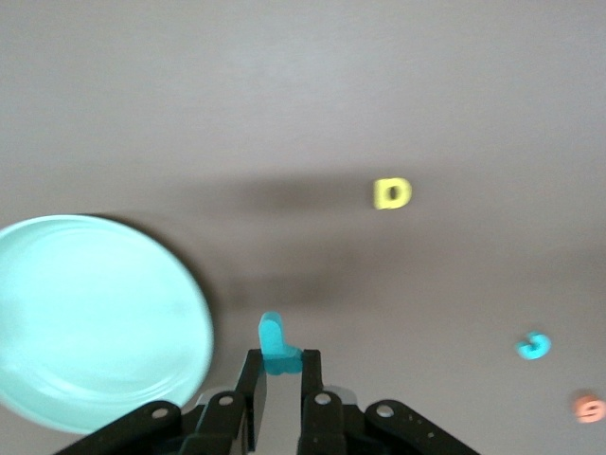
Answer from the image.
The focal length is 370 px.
Query: If you measured straight from the surface at <356, 124> to the round pale mint-green plate at <96, 322> with a ruler, what would you get? No need to be exact. Reply in plain English.
Result: The direct distance between the surface at <356, 124> and the round pale mint-green plate at <96, 322> works out to 27 cm.
Query: Please tell me the depth of the round pale mint-green plate at <96, 322> as seen from the camera. No need to be exact. Reply in plain English.
Result: The depth at the round pale mint-green plate at <96, 322> is 31 cm.
Query: From this vantage point, how far off is the small teal foam letter at <276, 347>? No need to be exact. Reply in plain English.
Result: The small teal foam letter at <276, 347> has a depth from the camera of 14 cm.
Query: Tell me if the surface at <299, 327> is beyond 20 cm from the camera.
Result: Yep
Query: Which one's nearer, the surface at <382, 355> or the surface at <311, 423>? Reply in plain English.
Result: For the surface at <382, 355> versus the surface at <311, 423>, closer to the camera is the surface at <311, 423>.
Query: Camera-to-surface at <293, 263> range? No need to be exact. Reply in plain English.
Result: From the viewpoint of this photo, the surface at <293, 263> is 31 cm away.
Query: Please identify which of the surface at <356, 124> and the surface at <327, 384> is nearest the camera. Reply in plain English.
Result: Weighing the surface at <356, 124> against the surface at <327, 384> for camera distance, the nearer is the surface at <356, 124>.
Query: What's the camera depth reading for the surface at <264, 275>? No need to be exact. Reply in plain English.
Result: The distance between the lens and the surface at <264, 275> is 31 cm.
